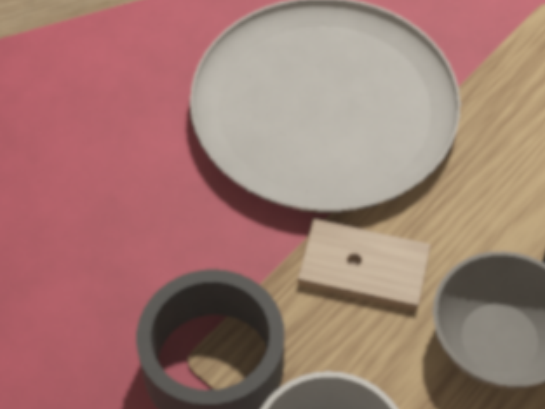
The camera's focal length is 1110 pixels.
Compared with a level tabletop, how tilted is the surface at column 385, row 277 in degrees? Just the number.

0

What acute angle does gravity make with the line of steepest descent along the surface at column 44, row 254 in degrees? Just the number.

90

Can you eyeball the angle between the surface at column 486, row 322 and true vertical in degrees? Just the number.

90

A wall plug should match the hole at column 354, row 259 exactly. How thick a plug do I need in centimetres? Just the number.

1

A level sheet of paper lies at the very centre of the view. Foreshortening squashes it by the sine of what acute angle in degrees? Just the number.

57

